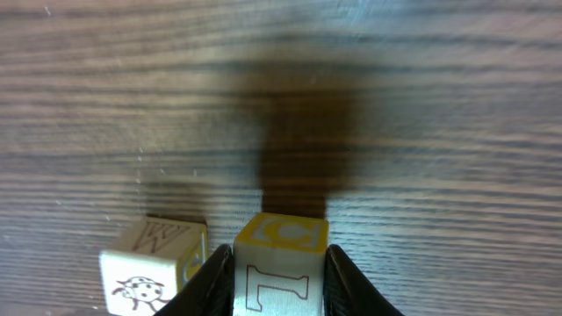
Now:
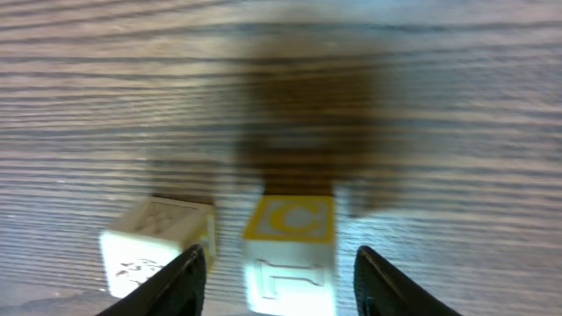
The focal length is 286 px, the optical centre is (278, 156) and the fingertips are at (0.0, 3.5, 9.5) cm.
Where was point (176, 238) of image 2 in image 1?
[172, 256]
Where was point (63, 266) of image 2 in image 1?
[57, 285]
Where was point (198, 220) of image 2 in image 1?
[192, 239]
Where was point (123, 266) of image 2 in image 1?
[119, 284]
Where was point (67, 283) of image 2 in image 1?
[59, 301]
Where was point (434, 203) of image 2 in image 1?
[408, 221]
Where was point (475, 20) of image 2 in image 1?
[438, 62]
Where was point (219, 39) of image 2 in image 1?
[212, 75]
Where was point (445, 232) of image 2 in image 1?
[419, 247]
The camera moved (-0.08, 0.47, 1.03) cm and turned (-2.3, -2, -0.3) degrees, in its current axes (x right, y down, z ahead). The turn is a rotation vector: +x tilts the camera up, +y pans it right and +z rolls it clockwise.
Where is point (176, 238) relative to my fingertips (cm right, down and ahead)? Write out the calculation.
Match in image 1: (172, 256)
Lens distortion: small
Without the rotation = (172, 256) rotated by (2.3, 2, 0.3) degrees = (184, 242)
Parallax in x = 184 − 176 = 8 px, too small to triangulate
Depth ≈ 9.7 cm
Right of the camera = (x − centre x) × depth ÷ focal length = (176 − 278) × 9.7 ÷ 286 = -3.5 cm
Down from the camera = (y − centre y) × depth ÷ focal length = (238 − 156) × 9.7 ÷ 286 = 2.8 cm
From the fingertips = (right, down, depth) − fingertips = (-3.5, 2.8, 9.7) − (0.0, 3.5, 9.5) = (-3.5, -0.7, 0.2) cm
Between the fingers? maybe
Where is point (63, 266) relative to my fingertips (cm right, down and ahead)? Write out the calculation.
Match in image 1: (57, 285)
Lens distortion: small
Without the rotation = (57, 285) rotated by (2.3, 2, 0.3) degrees = (75, 267)
Parallax in x = 75 − 63 = 12 px
Pixels from centre = 75 − 278 = -203 px
Depth = (focal length × move right − pixels from centre × move ahead) ÷ parallax = (286 × (-0.08) − (-203) × 1.03) ÷ 12 = (-22.88 − (-209.09)) ÷ 12 = 186.21 ÷ 12 = 15.5 cm
Right of the camera ≈ -11.8 cm
Down from the camera ≈ 6.0 cm
From the fingertips = (right, down, depth) − fingertips = (-11.8, 6.0, 15.5) − (0.0, 3.5, 9.5) = (-11.8, 2.5, 6.0) cm
Between the fingers? no
